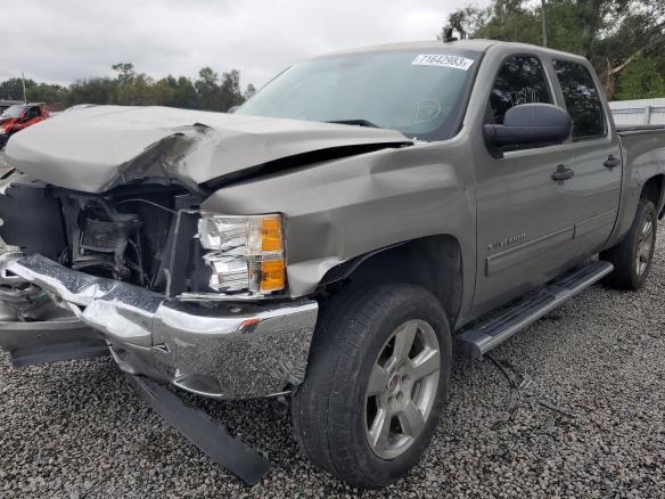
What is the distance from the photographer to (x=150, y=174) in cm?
178

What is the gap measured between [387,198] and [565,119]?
3.46 feet

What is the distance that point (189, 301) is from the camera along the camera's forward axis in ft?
5.65

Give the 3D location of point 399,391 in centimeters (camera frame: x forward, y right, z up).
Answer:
(212, 26, -56)

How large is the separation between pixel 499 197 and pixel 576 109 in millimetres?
1435

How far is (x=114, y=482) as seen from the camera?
2.12 meters

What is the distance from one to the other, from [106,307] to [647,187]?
4467mm

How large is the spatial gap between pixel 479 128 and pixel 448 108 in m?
0.18

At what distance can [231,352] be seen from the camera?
5.45ft

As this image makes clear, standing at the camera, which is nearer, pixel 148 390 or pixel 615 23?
pixel 148 390

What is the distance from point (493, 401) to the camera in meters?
2.77

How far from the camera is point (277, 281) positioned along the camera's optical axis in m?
1.69

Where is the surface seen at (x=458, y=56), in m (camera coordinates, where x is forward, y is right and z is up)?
(2.82, 0.66, 1.01)

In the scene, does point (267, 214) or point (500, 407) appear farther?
point (500, 407)

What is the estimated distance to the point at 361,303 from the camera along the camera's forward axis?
196 centimetres

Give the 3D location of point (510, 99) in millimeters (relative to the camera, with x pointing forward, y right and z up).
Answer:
(2884, 953, 801)

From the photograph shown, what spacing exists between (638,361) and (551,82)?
1771 millimetres

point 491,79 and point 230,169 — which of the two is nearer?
point 230,169

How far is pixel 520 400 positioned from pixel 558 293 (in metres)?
0.81

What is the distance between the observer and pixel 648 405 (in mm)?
2767

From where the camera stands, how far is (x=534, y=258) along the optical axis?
9.52 ft

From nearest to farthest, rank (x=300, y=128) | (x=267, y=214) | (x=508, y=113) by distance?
(x=267, y=214) → (x=300, y=128) → (x=508, y=113)

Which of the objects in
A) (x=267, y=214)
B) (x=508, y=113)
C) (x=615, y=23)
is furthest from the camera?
(x=615, y=23)
